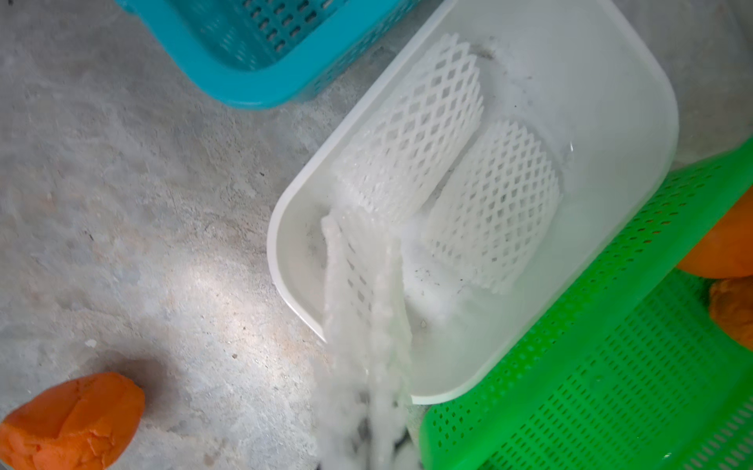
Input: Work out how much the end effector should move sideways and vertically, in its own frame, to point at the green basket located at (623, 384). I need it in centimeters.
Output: 23.5 to the right and 12.2 down
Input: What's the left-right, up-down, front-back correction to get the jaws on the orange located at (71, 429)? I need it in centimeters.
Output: 20.1 to the left, 9.5 down and 4.5 forward
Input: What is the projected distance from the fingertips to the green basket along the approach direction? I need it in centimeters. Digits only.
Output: 10.3
